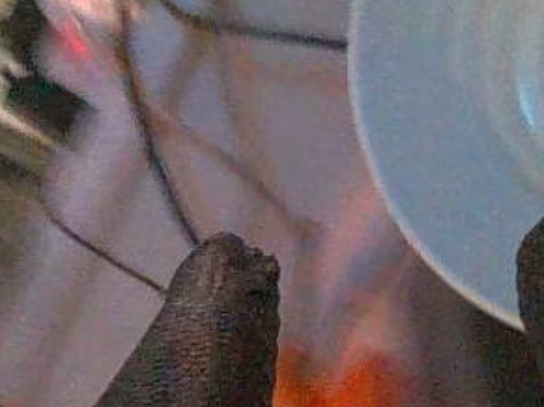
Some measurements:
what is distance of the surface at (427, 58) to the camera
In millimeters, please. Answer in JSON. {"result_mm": 238}
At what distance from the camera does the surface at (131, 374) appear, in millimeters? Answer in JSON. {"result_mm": 74}
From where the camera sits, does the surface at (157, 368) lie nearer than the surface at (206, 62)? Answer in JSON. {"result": true}
